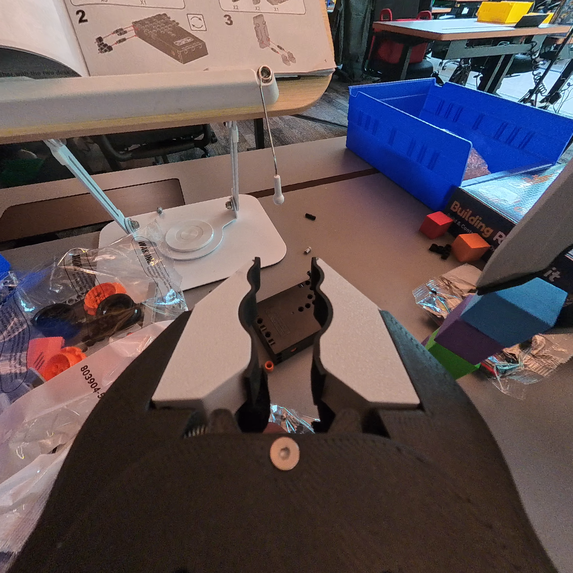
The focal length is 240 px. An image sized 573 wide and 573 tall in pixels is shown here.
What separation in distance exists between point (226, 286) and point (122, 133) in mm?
1344

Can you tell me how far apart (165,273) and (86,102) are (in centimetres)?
14.9

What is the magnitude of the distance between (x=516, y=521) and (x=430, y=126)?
418 millimetres

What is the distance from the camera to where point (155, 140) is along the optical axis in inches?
44.62

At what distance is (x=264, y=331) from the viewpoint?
0.710 ft

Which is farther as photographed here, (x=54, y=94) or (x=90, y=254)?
(x=90, y=254)

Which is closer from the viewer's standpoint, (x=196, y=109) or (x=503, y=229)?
(x=196, y=109)

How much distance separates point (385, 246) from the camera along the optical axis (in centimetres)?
32.6

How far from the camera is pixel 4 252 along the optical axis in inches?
12.14

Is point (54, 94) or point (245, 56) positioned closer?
point (54, 94)

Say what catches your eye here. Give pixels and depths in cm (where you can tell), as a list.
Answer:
- green cube (449,361)
- purple cube (462,341): 13.8 cm
- blue cube (511,310): 10.9 cm
- white book stand (248,235): 33.0 cm
- blue bin (403,139): 37.8 cm
- open instruction booklet (186,34): 17.2 cm

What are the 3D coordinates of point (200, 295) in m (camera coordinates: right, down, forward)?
(-0.097, 0.010, 0.271)

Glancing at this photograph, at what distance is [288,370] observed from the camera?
21.9cm

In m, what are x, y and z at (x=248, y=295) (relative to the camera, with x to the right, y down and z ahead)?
(-0.016, 0.004, 0.102)

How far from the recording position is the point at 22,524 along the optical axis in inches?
5.64

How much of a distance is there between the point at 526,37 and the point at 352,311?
3.110 meters

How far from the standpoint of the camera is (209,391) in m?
0.064

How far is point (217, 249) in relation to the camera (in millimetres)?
311
